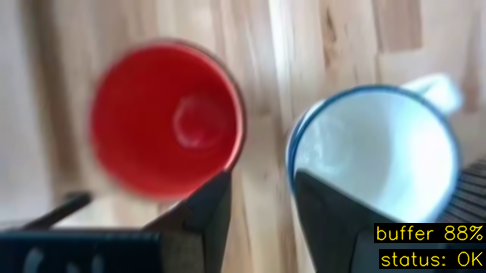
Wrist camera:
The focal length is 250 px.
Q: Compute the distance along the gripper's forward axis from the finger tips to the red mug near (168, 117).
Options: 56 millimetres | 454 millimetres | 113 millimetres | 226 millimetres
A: 113 millimetres
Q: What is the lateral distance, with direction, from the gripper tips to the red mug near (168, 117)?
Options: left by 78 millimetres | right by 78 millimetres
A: left by 78 millimetres
